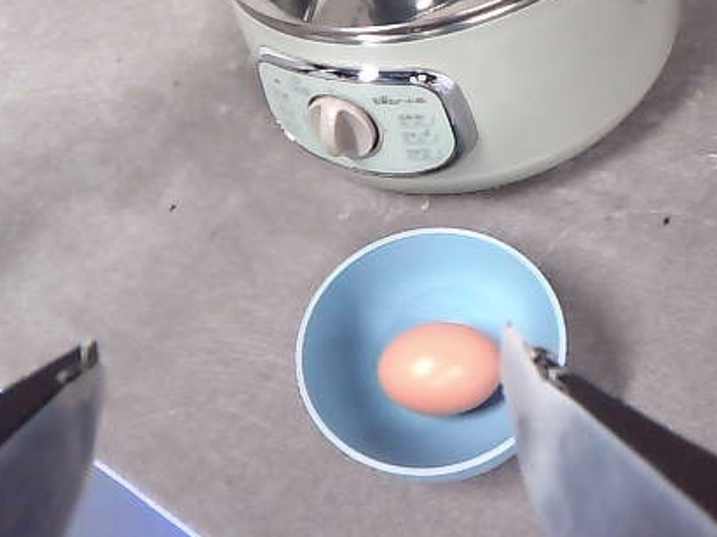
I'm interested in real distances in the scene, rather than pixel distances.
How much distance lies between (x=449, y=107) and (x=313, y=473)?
191 millimetres

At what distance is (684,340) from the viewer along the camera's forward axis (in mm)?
383

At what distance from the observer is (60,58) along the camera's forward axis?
2.123ft

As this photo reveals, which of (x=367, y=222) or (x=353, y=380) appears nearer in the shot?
(x=353, y=380)

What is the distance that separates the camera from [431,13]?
50.3cm

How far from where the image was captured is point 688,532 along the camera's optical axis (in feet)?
0.286

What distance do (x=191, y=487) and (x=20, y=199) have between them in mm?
278

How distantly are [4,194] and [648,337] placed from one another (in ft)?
1.475

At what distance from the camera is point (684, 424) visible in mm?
363

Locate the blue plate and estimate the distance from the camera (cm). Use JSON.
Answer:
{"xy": [348, 319], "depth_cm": 39.8}

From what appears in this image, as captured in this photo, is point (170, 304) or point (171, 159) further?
point (171, 159)

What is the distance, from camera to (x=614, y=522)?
0.101 metres

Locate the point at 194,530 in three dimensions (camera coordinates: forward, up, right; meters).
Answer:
(0.396, -0.130, -0.081)

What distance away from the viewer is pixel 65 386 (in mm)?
108

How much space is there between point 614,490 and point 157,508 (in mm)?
348

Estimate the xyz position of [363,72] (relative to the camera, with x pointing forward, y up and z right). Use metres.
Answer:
(0.367, 0.093, 0.003)

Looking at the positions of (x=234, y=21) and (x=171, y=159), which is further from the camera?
(x=234, y=21)

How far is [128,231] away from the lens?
51.7cm
